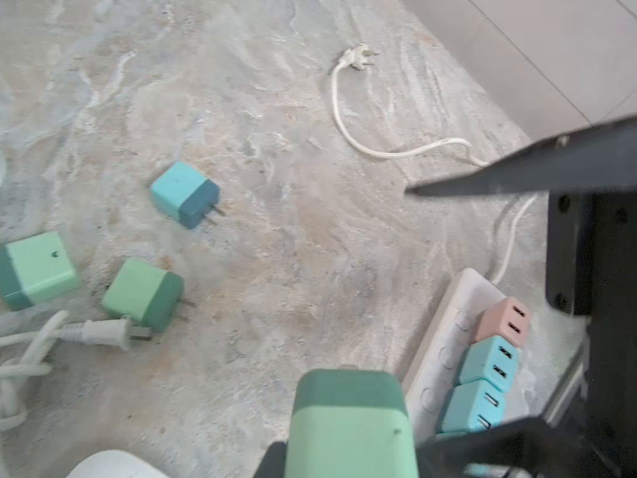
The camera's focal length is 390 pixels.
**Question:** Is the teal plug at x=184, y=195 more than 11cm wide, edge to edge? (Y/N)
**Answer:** N

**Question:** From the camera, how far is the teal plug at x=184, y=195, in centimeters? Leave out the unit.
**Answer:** 34.4

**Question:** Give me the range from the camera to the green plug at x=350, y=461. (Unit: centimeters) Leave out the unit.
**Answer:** 6.8

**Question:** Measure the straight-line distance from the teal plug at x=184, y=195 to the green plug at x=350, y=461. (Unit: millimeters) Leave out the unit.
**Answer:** 317

